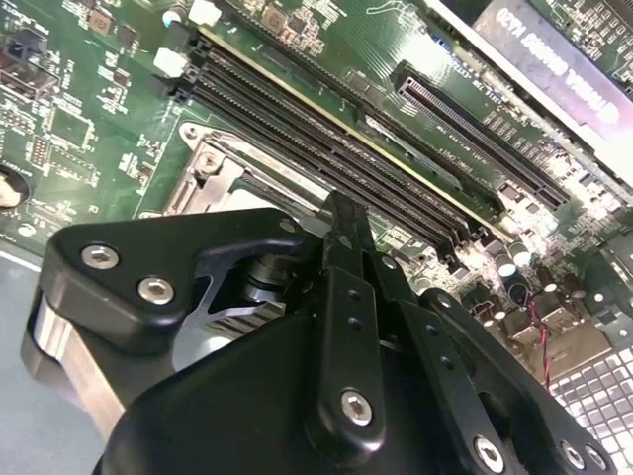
Query: Using depth, how far is the point at (190, 247) from the point at (254, 100)? (in millimetres)
Result: 90 mm
Query: the point at (254, 100) vs the point at (628, 292), which is further away
Result: the point at (628, 292)
Query: depth from camera for the point at (473, 377)
(in millimetres)
Result: 100 mm
